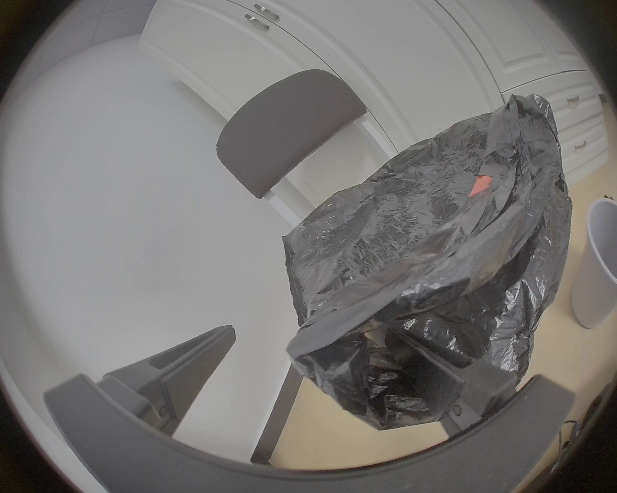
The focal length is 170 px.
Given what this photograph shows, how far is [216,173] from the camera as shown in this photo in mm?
661

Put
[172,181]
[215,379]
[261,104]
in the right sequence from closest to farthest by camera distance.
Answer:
[261,104] → [215,379] → [172,181]

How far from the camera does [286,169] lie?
0.357 metres

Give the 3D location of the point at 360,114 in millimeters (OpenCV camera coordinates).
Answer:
(140, -358, 363)

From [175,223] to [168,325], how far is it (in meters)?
0.342

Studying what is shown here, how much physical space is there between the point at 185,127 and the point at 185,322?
794 mm

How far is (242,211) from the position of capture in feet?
2.322

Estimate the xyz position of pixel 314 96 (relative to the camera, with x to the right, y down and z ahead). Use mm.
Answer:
(16, -378, 325)

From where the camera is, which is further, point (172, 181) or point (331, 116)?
point (172, 181)

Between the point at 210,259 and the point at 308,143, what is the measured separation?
50.0 centimetres

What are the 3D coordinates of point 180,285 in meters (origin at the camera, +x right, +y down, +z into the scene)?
(-0.415, 0.123, 0.453)

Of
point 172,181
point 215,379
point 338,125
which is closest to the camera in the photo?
point 338,125

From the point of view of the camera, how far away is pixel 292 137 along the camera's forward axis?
339mm

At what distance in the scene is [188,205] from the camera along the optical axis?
1.775 ft

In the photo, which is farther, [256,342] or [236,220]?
[236,220]

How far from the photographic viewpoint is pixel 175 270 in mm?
454

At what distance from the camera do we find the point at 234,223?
0.662m

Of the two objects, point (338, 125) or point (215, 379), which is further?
point (215, 379)

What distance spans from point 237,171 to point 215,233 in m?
0.343

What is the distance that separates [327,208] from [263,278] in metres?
0.469

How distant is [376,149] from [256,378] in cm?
89.7

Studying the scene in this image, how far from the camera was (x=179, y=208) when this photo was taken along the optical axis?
1.690ft

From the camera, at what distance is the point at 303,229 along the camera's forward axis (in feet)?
1.103
